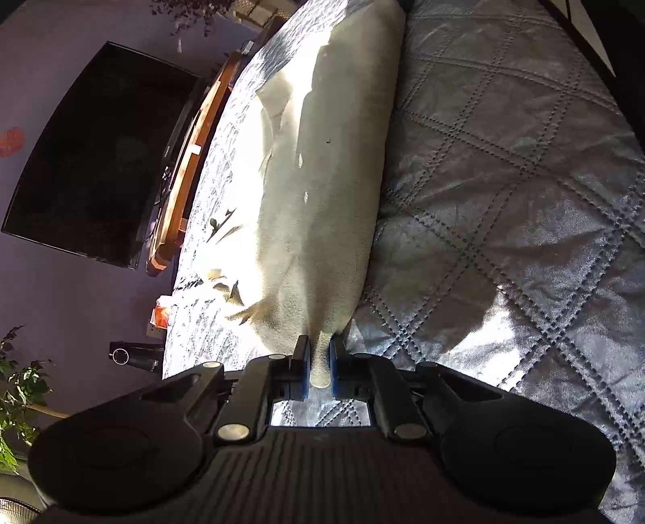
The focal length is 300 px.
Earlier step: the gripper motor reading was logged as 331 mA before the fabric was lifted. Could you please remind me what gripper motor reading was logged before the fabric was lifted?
The logged gripper motor reading was 331 mA.
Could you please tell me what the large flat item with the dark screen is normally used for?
Watching shows and videos
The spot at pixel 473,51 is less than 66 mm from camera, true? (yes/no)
No
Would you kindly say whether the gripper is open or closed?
The gripper is nearly closed, with its fingers pinching the cream fabric.
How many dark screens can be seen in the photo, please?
One screen
